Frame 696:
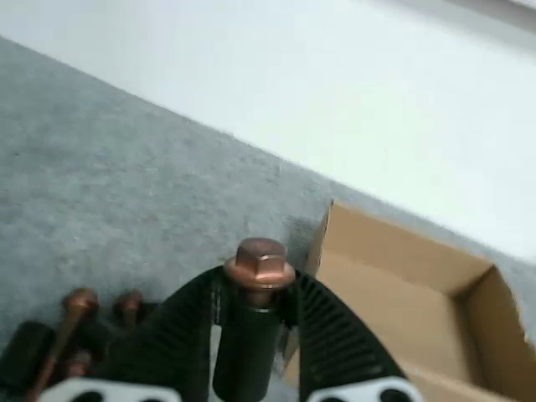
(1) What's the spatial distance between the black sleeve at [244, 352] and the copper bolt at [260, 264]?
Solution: 31 millimeters
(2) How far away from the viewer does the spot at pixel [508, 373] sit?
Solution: 265 millimeters
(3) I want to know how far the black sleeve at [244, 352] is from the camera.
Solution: 121 millimeters
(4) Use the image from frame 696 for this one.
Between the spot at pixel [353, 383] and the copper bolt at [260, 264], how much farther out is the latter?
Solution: 35 millimeters
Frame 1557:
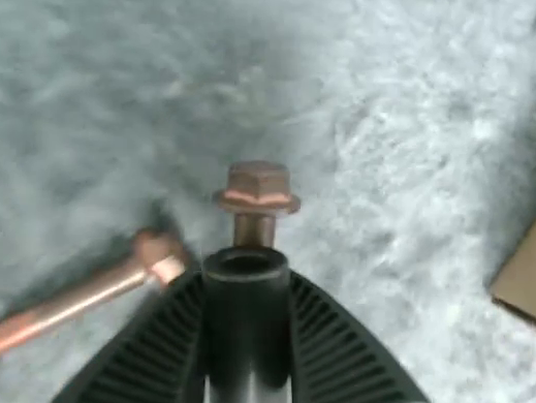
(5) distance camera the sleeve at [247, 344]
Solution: 106 millimeters
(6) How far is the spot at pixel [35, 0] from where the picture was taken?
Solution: 145 millimeters
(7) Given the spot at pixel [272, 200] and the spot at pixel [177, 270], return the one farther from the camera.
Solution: The spot at pixel [177, 270]
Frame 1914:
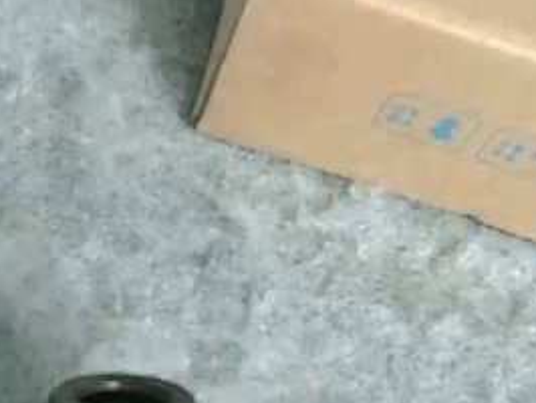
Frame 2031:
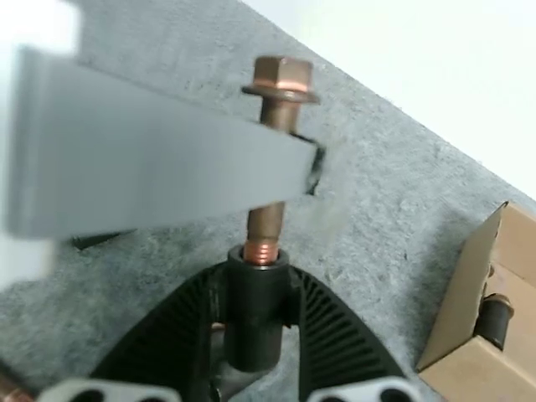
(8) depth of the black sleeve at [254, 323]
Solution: 113 millimeters
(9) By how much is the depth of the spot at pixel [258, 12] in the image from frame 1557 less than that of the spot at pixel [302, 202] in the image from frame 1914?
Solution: 57 millimeters
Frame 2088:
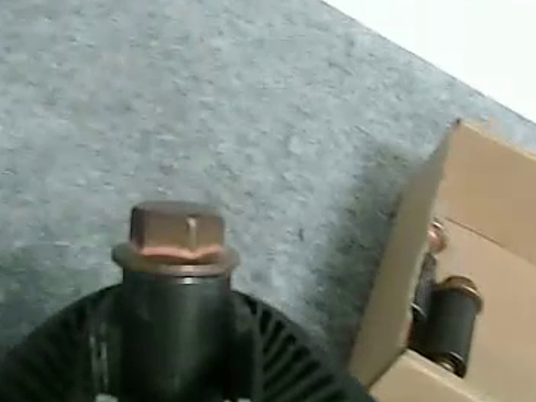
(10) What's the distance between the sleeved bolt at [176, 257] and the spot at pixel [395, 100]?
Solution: 324 millimeters
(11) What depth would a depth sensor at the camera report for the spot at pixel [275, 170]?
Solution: 328 millimeters
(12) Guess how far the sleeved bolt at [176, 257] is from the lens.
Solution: 115 millimeters
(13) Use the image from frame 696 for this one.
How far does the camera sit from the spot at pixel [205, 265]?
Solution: 297 millimeters
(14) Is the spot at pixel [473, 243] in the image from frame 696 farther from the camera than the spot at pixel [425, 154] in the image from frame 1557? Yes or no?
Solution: Yes
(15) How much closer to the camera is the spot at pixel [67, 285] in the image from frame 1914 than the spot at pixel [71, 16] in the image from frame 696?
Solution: 324 millimeters
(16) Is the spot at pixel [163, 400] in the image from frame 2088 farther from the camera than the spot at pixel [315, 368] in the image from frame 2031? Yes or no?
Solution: Yes
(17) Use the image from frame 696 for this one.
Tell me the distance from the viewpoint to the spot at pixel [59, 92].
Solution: 461 millimeters
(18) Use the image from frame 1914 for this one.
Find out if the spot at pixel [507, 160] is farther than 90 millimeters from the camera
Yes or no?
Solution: Yes
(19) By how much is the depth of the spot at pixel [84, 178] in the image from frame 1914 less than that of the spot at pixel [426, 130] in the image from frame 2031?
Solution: 261 millimeters
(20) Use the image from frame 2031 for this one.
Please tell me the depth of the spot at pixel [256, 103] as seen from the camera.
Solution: 372 millimeters
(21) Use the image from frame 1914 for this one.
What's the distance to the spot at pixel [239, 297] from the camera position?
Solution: 189 millimeters
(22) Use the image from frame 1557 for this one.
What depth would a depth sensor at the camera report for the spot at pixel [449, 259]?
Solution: 161 millimeters
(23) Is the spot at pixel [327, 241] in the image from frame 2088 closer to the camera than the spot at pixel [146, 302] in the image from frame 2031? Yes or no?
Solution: No
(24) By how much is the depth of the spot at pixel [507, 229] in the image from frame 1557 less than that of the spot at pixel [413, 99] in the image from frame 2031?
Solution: 293 millimeters
